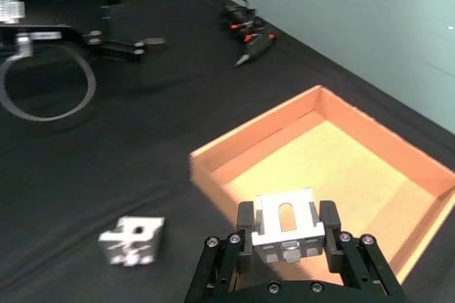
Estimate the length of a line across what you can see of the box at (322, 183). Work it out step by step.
Real size ~ 20.2 cm
Endpoints: (237, 127), (423, 251)
Size in pixels = sqrt((423 - 237)**2 + (251 - 127)**2) = 224 px
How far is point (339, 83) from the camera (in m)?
0.511
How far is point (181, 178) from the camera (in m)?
0.335
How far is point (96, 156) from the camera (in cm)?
34.0
